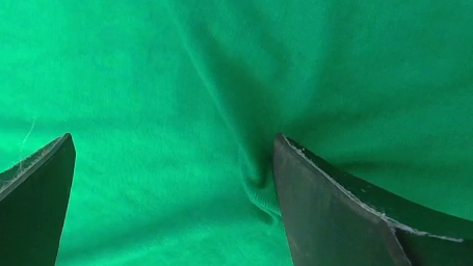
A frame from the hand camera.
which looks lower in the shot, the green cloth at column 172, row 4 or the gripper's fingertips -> the gripper's fingertips
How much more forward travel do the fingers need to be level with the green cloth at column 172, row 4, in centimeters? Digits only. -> 5
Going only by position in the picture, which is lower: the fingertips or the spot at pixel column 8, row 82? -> the fingertips
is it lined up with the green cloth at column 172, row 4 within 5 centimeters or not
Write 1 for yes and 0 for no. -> 1
